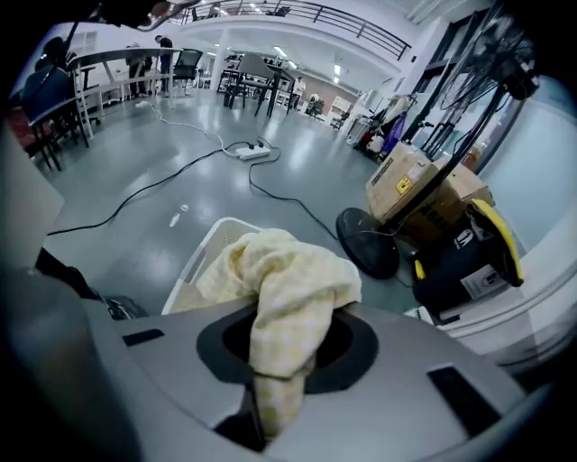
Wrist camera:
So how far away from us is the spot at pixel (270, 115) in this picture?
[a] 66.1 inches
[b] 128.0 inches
a
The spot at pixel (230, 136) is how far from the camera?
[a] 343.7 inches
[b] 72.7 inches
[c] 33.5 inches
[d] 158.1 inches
c
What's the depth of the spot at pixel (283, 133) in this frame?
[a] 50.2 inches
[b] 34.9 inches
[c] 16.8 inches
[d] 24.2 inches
a
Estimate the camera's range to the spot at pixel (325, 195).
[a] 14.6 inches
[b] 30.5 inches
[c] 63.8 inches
b
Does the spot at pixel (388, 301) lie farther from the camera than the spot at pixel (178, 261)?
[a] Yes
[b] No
a
